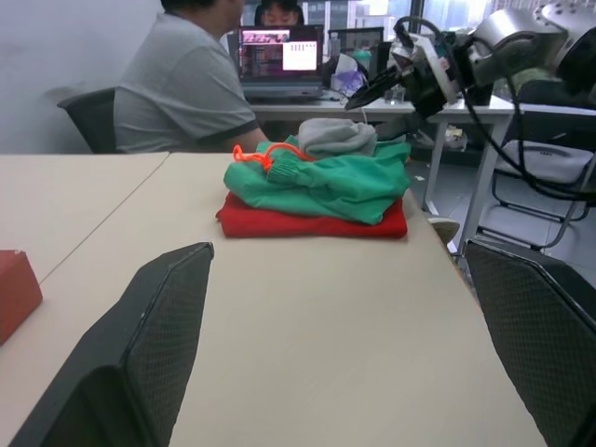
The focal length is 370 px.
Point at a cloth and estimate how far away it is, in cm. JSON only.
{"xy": [323, 137], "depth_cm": 46.7}
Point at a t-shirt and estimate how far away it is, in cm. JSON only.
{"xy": [179, 102], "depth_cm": 83.2}
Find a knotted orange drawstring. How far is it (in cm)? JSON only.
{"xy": [264, 158], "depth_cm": 45.4}
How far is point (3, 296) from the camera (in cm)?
26.4
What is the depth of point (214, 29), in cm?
87.7
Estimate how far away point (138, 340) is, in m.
0.058
